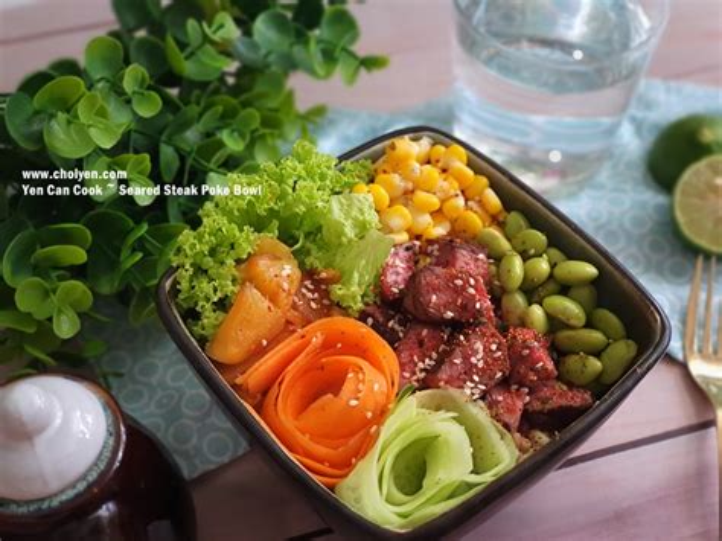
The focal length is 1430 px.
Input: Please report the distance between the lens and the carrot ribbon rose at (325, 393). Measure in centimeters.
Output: About 48.4 cm from the camera.
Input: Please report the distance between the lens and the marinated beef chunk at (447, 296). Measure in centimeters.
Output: About 49.6 cm from the camera.
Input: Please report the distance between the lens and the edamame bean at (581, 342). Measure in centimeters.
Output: About 50.0 cm from the camera.
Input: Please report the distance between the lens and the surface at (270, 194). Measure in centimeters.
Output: About 51.0 cm from the camera.
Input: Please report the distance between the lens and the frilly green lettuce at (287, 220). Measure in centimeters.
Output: About 51.2 cm from the camera.
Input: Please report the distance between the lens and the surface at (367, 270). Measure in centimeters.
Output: About 50.8 cm from the camera.
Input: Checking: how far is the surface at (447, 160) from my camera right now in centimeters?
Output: About 54.2 cm.
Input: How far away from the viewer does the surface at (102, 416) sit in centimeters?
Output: Maybe 46.5 cm.
